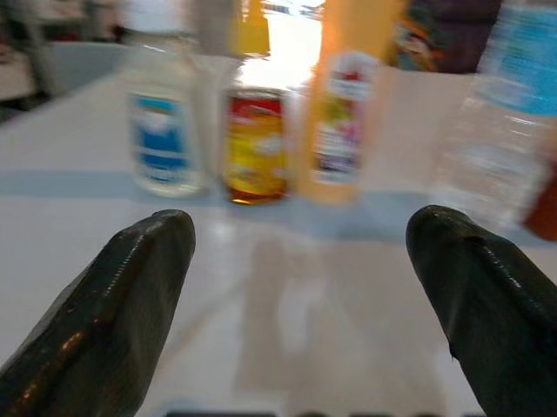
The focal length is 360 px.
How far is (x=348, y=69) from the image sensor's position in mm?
233

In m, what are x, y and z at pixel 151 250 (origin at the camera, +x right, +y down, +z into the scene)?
(-0.027, 0.009, 0.074)

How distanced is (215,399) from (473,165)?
22.7 centimetres

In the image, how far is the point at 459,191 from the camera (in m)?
0.270

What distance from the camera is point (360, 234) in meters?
0.268

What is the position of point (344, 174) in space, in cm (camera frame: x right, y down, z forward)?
(4.8, -2.6, 27.8)

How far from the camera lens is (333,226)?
27.2cm

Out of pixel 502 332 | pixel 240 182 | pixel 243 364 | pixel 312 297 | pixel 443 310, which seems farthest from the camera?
pixel 240 182

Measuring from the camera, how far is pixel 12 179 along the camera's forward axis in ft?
0.985

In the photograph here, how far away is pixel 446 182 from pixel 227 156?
0.173 metres

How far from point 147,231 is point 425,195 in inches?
11.40

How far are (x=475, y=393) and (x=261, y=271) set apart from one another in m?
0.164

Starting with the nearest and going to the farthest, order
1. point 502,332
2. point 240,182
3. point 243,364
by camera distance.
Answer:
point 502,332 → point 243,364 → point 240,182

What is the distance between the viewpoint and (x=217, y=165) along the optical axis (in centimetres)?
29.5

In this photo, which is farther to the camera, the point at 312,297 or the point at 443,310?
the point at 312,297

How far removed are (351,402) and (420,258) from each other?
0.333ft

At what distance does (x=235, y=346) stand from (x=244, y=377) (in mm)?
18

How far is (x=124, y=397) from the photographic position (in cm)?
6.4

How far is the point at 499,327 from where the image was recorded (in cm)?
6.5

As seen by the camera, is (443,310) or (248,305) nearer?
(443,310)

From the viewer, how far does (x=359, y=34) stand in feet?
0.728

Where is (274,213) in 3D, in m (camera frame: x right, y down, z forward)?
(-0.006, 0.005, 0.281)
